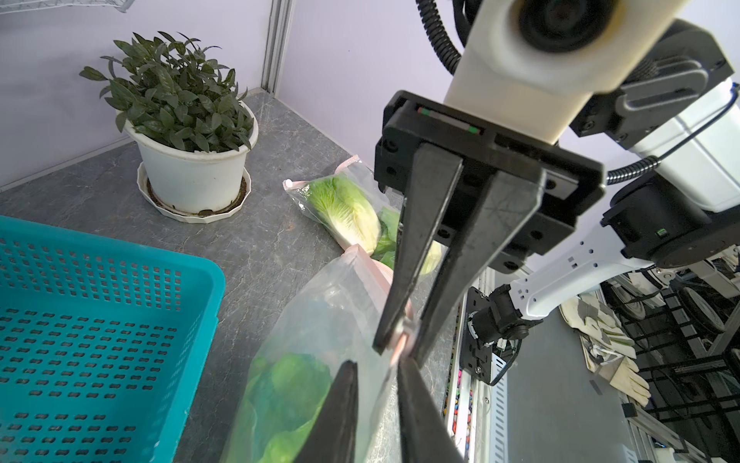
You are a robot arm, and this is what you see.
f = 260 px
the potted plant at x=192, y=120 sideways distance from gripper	242 mm to the left
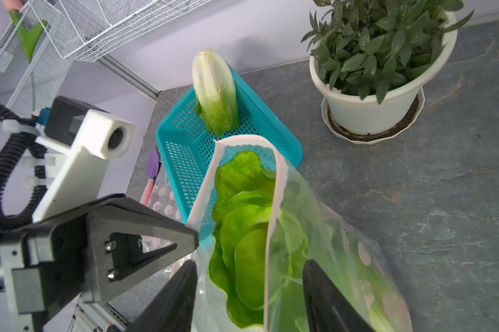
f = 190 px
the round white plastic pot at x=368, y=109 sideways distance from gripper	167 mm to the right
